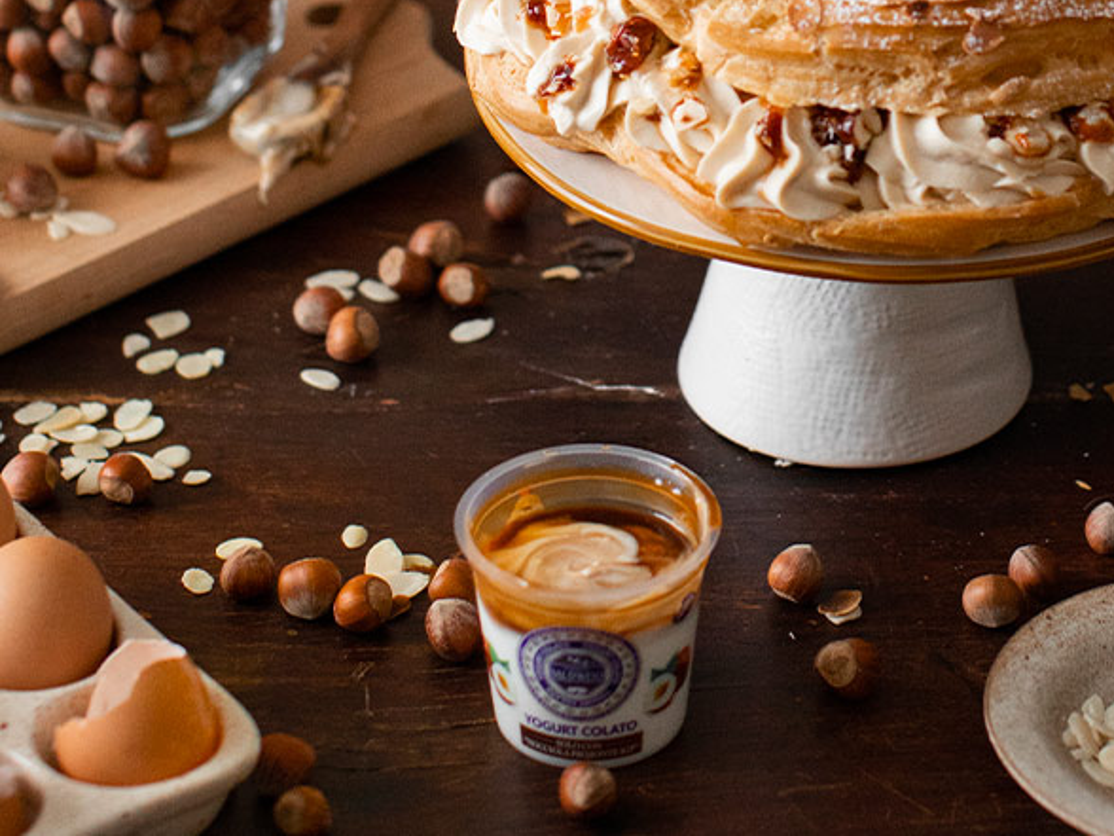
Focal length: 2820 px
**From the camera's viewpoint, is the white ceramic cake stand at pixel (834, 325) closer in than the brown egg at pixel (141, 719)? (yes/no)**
No

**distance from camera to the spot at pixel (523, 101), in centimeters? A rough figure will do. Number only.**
88

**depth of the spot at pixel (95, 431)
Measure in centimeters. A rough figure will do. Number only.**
95

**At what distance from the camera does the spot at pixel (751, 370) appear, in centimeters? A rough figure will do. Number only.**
95

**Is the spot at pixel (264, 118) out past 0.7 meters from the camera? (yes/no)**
Yes

